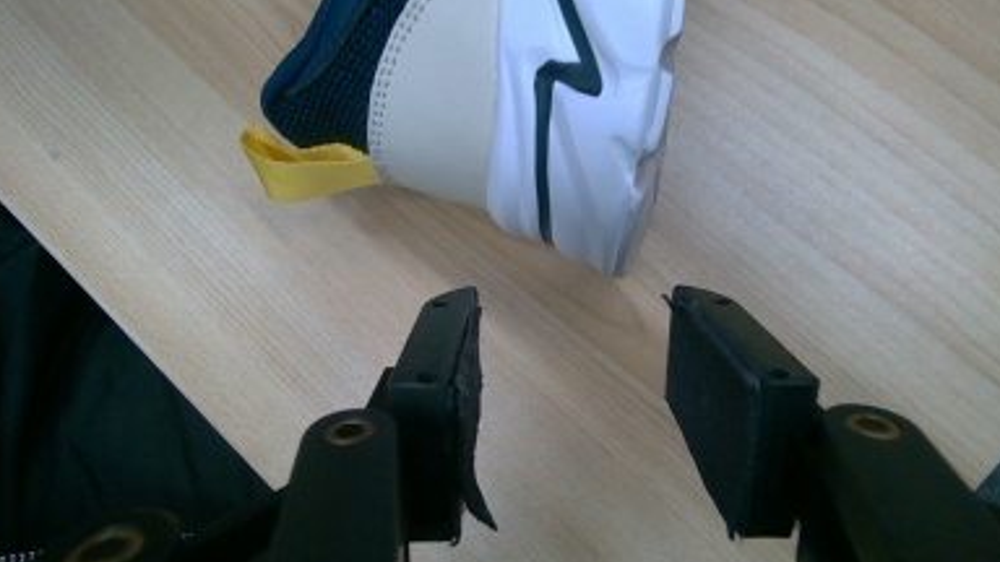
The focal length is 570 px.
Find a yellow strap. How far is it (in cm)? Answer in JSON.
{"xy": [303, 173], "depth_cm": 14.9}
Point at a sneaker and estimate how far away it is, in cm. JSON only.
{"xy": [493, 81], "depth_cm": 11.9}
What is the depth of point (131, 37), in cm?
20.3
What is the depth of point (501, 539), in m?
0.18
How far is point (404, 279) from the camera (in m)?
0.19
